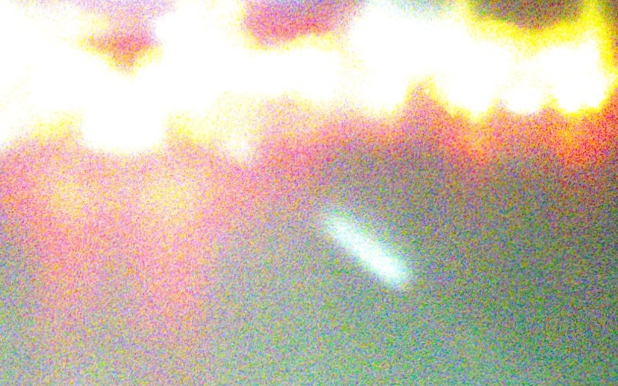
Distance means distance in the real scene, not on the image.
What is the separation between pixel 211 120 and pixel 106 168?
1.27 m

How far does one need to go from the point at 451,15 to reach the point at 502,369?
1422 inches

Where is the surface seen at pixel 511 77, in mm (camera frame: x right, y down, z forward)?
(3664, -2084, 47902)

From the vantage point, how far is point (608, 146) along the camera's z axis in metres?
48.0

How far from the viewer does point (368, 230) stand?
21130 millimetres

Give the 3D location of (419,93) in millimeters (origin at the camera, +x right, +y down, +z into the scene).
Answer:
(2455, -2195, 58464)

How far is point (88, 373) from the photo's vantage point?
12.0 meters

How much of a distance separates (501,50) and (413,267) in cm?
3033

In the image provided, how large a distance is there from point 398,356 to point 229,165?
53.5ft

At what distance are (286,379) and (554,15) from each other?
36.5 meters

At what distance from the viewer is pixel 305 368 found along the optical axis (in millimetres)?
12064

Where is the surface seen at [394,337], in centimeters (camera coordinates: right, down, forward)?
(44, 73, 1355)

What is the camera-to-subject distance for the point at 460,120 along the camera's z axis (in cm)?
4786

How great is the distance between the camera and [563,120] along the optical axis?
158 feet

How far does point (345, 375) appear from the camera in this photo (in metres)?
12.2

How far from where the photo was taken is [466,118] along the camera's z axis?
48008 millimetres

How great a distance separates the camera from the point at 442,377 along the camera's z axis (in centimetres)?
1180
